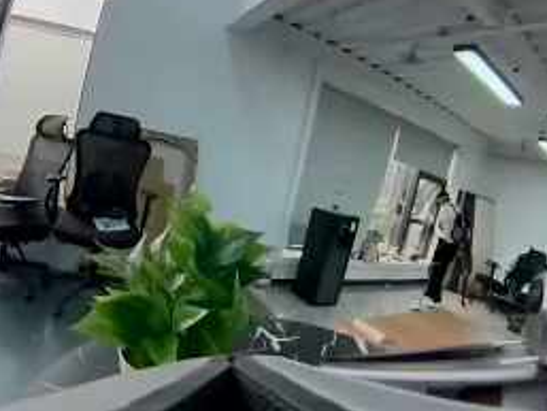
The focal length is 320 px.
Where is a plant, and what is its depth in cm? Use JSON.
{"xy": [177, 303], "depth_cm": 36.0}
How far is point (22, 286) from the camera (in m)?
1.91
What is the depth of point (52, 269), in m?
2.22
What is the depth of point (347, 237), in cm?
356.9
